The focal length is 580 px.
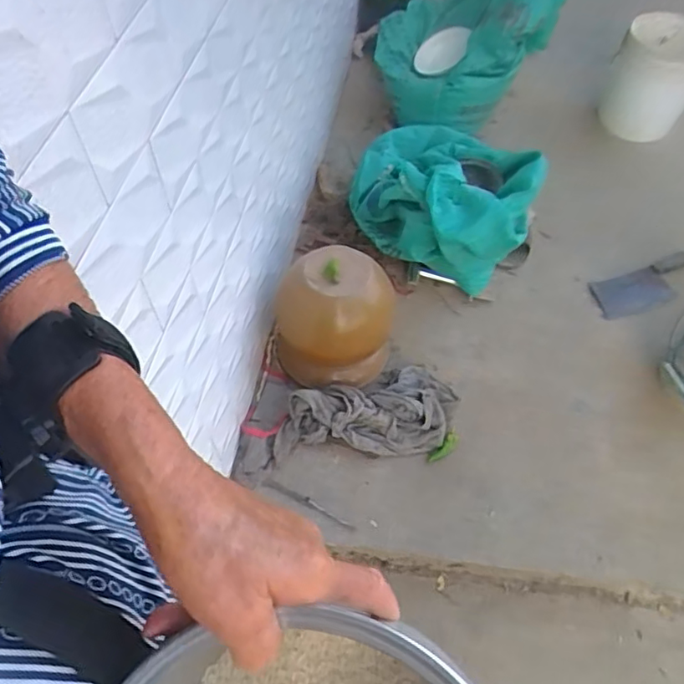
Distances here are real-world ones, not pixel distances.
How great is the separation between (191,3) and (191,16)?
0.013 meters

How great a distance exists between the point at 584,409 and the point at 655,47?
103.4 centimetres

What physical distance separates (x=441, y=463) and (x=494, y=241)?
0.442 m

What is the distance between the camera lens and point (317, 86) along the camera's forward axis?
52.08 inches

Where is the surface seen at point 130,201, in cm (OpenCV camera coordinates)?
(-20.6, -13.7, 56.6)

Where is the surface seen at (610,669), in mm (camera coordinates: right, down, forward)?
(470, 572, 1017)

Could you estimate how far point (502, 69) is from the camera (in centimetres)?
151.2

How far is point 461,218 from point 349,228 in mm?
340

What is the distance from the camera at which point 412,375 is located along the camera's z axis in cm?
120.3

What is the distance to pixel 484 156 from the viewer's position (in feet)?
4.310

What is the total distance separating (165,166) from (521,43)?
1294 millimetres

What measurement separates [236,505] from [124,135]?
0.415 meters

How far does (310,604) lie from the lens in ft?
0.829

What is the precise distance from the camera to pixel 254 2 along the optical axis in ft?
2.804

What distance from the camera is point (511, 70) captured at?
1.564 metres

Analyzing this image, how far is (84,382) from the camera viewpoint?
25.8 centimetres

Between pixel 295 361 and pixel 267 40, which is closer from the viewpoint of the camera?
pixel 267 40

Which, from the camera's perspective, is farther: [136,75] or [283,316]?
[283,316]

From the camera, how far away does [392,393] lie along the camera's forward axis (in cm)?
114.5

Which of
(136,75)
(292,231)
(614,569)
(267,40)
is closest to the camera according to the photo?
(136,75)

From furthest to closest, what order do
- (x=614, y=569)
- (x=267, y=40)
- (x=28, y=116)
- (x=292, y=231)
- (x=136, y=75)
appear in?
(x=292, y=231) → (x=614, y=569) → (x=267, y=40) → (x=136, y=75) → (x=28, y=116)

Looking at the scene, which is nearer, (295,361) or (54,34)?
(54,34)

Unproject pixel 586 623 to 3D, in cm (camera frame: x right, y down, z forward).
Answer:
(44.0, 50.6, 104.5)
